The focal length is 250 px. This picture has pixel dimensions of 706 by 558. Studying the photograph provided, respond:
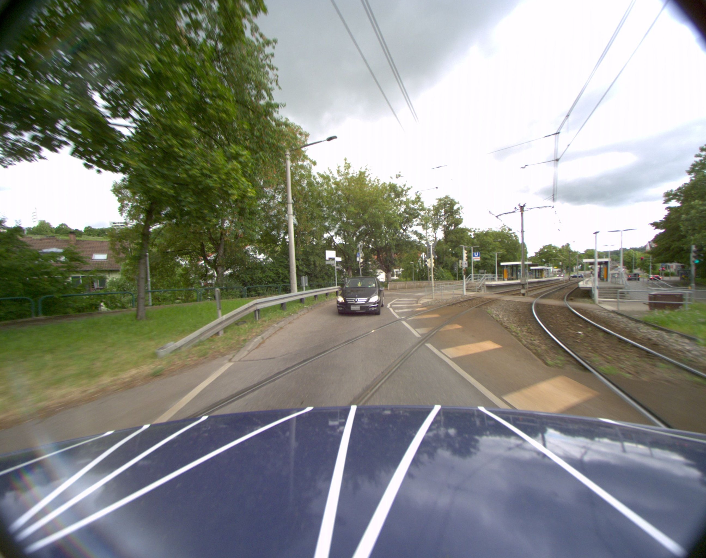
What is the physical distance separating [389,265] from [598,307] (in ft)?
75.8

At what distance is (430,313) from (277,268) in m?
13.6

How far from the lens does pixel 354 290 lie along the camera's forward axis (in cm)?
1033

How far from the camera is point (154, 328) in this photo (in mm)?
7198

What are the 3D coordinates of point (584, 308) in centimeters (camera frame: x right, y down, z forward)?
(1192, 138, 1283)

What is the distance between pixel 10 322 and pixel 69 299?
1.62m

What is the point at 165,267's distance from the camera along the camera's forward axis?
19656mm

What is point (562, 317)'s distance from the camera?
33.8 ft

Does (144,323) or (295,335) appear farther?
(144,323)

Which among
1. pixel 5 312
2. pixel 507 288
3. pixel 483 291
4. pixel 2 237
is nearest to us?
pixel 5 312

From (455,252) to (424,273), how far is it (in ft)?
58.2

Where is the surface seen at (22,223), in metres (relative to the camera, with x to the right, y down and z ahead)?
(-16.28, -2.84, 12.16)

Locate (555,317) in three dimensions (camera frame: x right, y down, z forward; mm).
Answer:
(8395, 1472, 10369)

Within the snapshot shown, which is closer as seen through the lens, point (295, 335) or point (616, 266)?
point (295, 335)

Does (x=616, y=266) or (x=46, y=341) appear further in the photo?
(x=616, y=266)

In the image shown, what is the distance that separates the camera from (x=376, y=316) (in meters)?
9.83

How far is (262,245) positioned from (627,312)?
84.2 feet

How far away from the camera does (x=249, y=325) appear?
739cm

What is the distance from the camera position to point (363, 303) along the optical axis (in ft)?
37.0

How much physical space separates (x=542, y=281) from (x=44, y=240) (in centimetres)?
8079

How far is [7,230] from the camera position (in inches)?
499

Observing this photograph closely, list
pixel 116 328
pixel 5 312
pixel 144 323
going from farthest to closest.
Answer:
pixel 5 312
pixel 144 323
pixel 116 328

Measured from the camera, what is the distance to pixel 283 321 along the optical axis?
27.8ft
